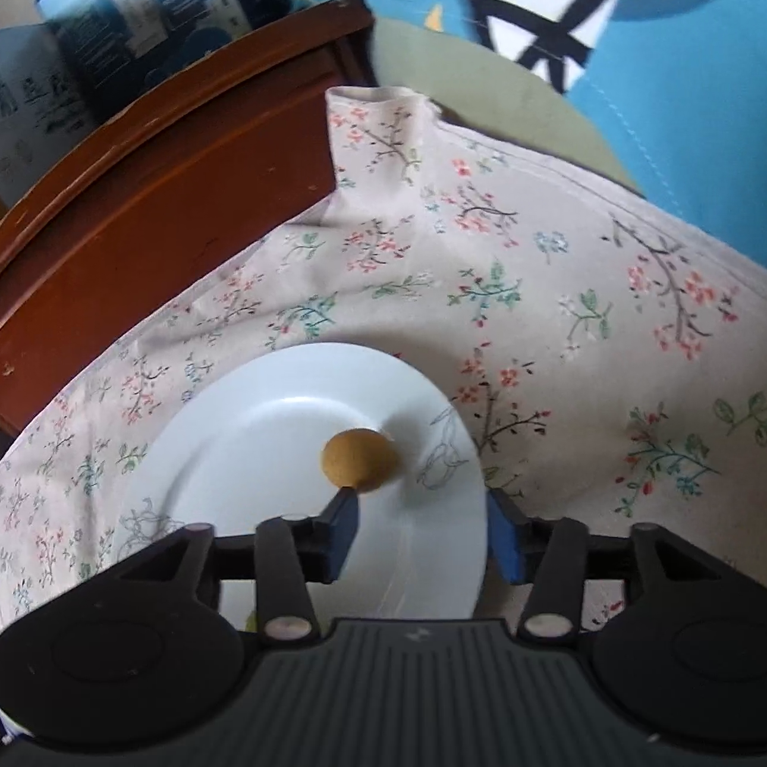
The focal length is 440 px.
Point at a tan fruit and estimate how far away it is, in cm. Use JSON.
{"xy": [360, 459], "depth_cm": 17.1}
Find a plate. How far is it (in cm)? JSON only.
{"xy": [257, 446], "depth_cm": 21.9}
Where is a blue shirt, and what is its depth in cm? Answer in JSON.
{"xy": [721, 113], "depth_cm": 7.4}
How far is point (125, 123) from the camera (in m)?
0.197
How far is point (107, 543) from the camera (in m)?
0.218
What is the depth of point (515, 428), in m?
0.189
